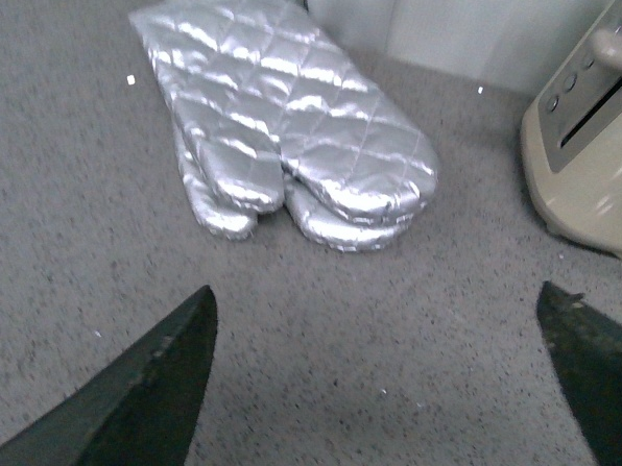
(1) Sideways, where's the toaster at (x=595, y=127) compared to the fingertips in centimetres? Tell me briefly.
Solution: Should be 15.9cm to the right.
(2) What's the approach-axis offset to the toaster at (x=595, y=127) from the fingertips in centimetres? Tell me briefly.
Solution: About 18.3cm along the axis.
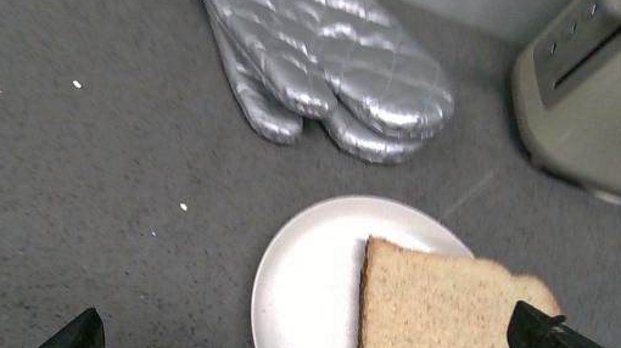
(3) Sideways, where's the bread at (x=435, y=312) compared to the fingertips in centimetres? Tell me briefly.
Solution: Should be 11.0cm to the right.
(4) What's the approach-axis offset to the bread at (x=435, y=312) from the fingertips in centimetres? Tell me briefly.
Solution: About 17.4cm along the axis.
